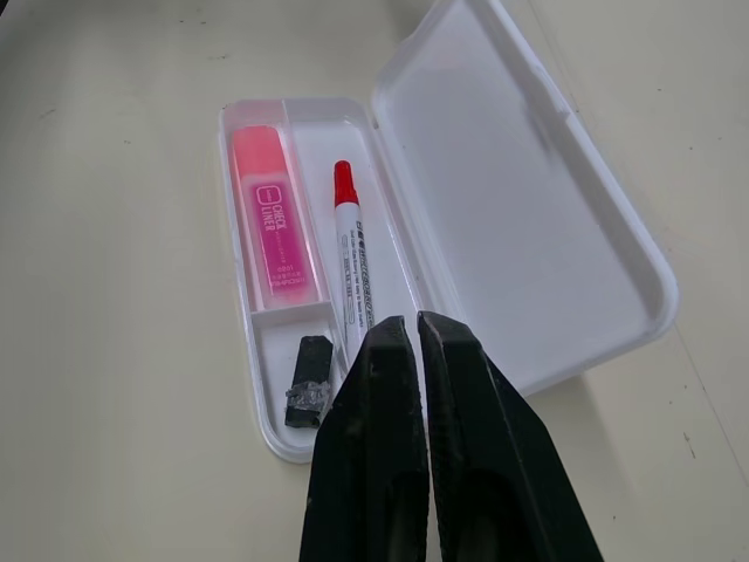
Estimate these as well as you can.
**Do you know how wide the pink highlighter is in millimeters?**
28 mm

